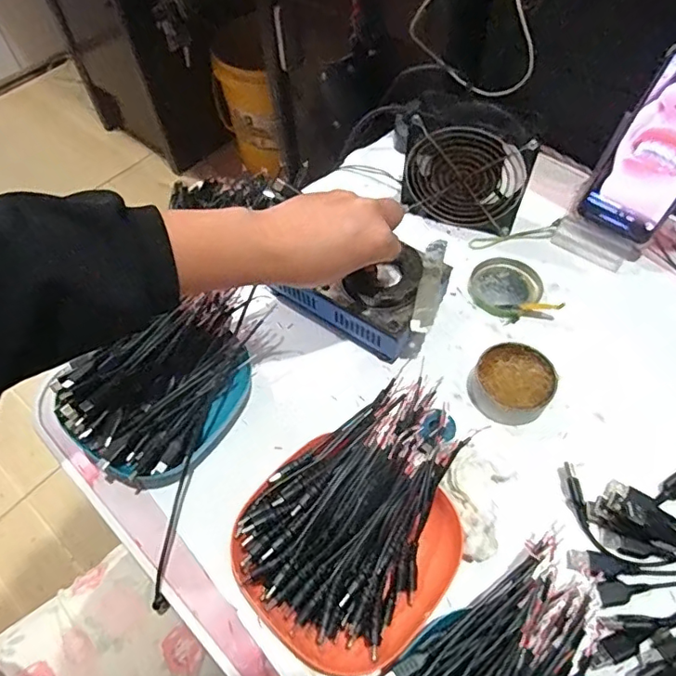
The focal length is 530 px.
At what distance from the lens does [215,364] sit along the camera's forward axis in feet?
1.42

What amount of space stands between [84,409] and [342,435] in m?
0.19

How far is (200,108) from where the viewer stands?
4.752 ft

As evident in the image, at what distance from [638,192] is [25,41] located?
1.76 meters

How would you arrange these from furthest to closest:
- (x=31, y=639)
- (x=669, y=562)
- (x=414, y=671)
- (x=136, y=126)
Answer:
(x=136, y=126), (x=31, y=639), (x=669, y=562), (x=414, y=671)

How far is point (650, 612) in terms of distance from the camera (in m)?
0.35

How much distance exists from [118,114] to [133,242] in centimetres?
136.5

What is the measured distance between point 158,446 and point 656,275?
479 mm

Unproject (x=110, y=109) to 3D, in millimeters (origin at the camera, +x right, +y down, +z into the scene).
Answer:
(-625, -628, 1447)

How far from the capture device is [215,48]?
1138 millimetres

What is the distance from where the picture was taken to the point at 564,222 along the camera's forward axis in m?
0.54

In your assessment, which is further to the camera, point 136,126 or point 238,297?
point 136,126

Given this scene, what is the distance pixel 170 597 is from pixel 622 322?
17.34 inches

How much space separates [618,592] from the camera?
1.170 feet

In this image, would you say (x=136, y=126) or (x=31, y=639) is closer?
(x=31, y=639)

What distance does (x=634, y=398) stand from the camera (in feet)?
1.45

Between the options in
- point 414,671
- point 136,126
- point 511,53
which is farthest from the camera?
point 136,126

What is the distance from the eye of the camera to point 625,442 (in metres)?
0.42

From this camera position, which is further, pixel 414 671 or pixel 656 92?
pixel 656 92

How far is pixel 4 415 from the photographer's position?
96.2 centimetres

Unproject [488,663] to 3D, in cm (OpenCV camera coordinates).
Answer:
(8.8, 18.9, 30.7)

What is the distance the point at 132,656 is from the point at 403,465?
250mm

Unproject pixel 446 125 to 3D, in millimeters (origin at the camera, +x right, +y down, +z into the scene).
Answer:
(97, -189, 471)
